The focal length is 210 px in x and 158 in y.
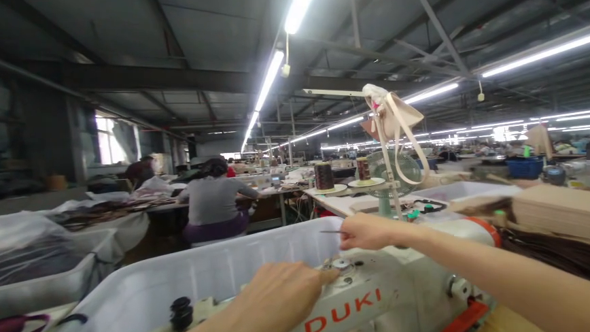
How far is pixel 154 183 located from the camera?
9.775 feet

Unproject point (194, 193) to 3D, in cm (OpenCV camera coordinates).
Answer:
(-70.4, 26.4, 191.7)

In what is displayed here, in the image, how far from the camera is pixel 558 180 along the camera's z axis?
2.874 ft

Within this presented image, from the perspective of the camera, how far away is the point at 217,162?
6.966 feet

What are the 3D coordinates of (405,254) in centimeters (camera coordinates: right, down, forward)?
(18.0, 19.6, 32.6)

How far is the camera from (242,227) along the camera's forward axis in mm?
2104

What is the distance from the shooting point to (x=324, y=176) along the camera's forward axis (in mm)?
669

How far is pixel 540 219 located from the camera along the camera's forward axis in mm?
577

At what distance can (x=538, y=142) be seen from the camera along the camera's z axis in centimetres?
123.6

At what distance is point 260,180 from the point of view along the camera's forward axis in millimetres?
2530

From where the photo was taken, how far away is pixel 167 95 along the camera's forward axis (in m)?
7.597
